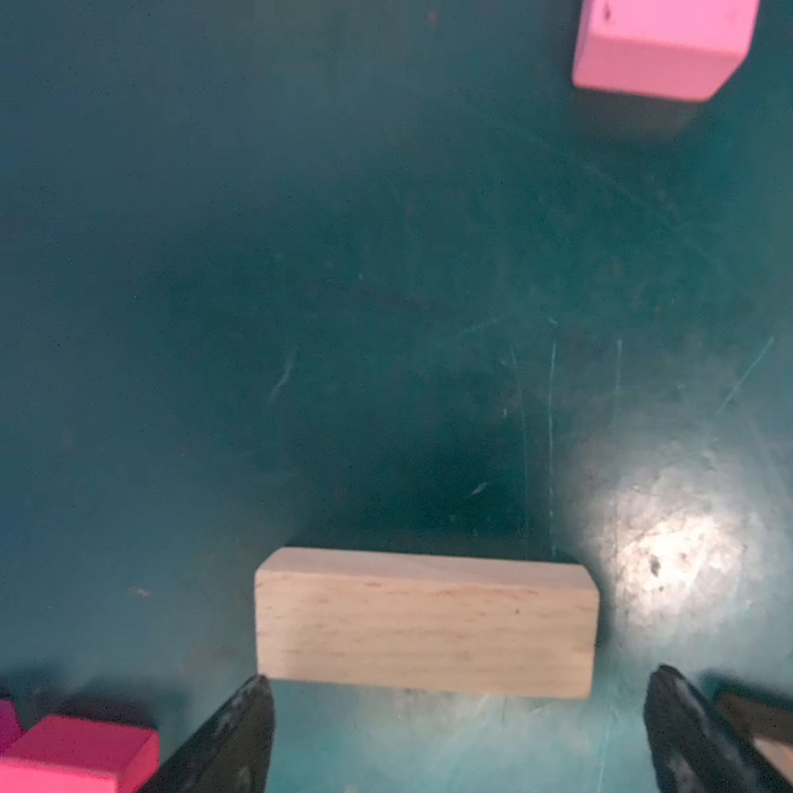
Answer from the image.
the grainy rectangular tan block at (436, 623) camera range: 9.5 centimeters.
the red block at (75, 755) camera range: 11.1 centimeters.
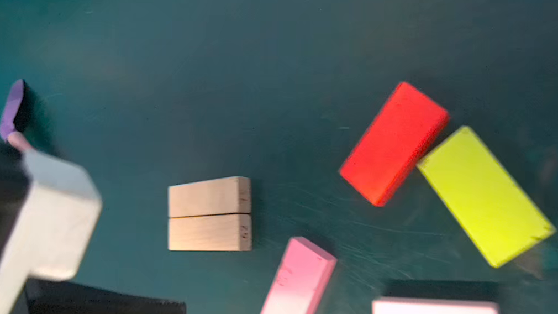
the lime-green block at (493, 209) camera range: 17.7 centimeters.
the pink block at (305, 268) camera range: 23.2 centimeters.
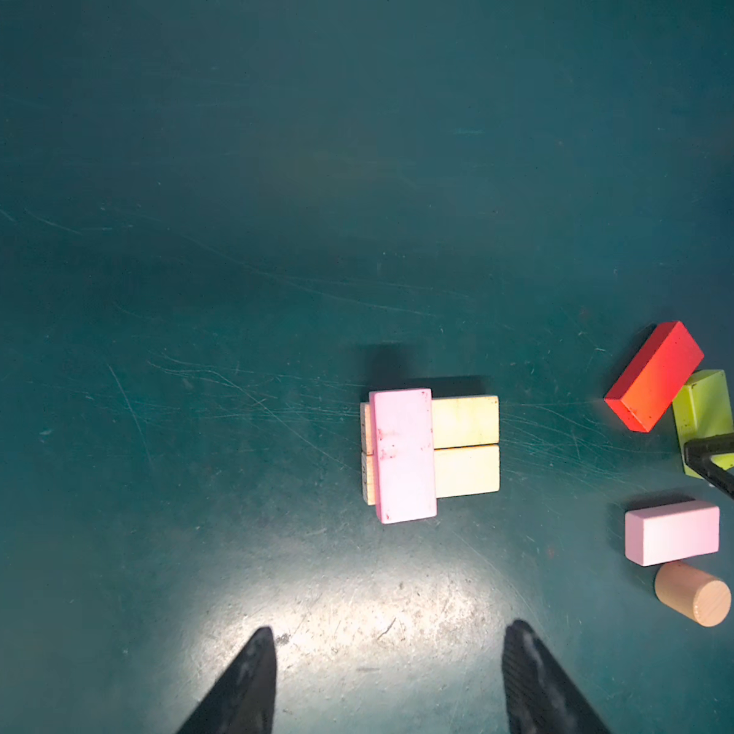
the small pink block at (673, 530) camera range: 26.0 centimeters.
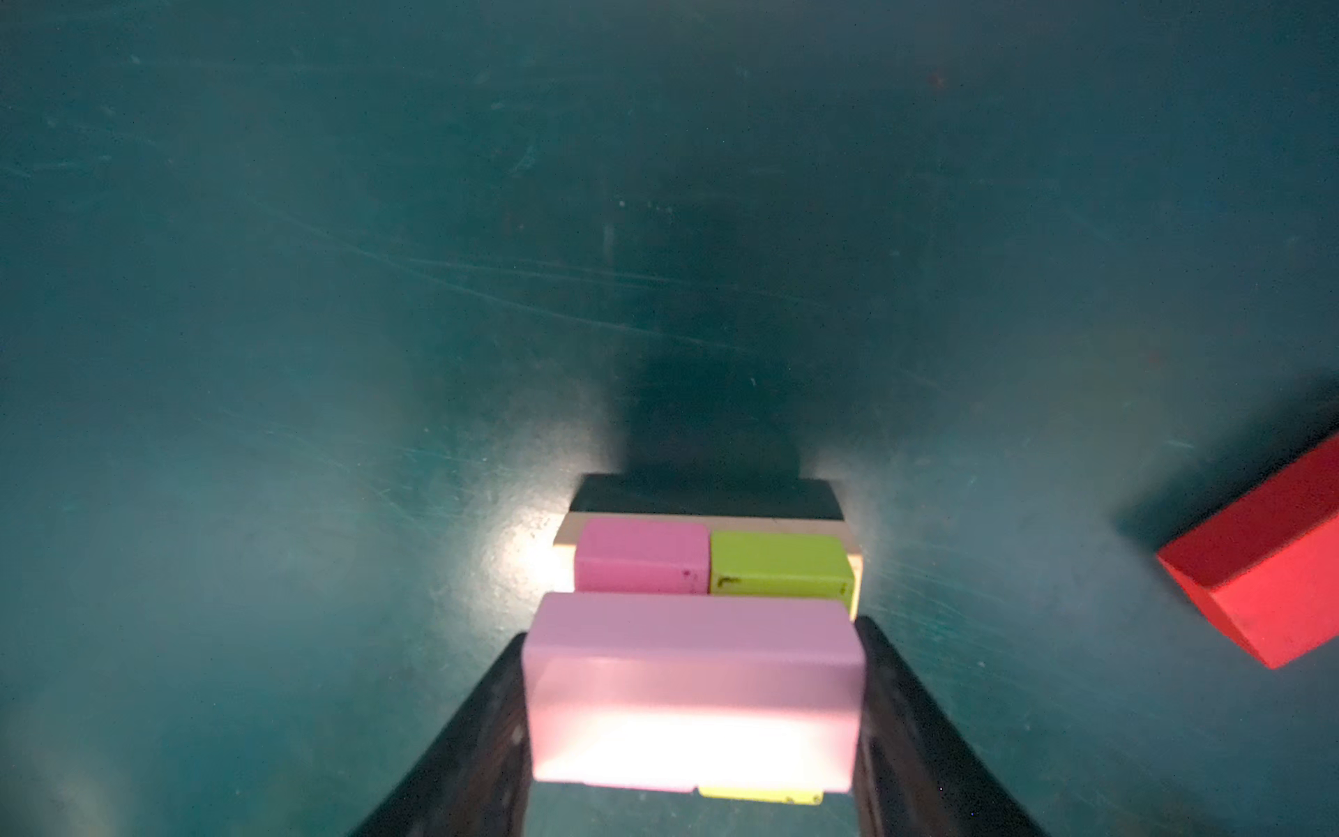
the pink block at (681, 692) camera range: 7.9 centimeters.
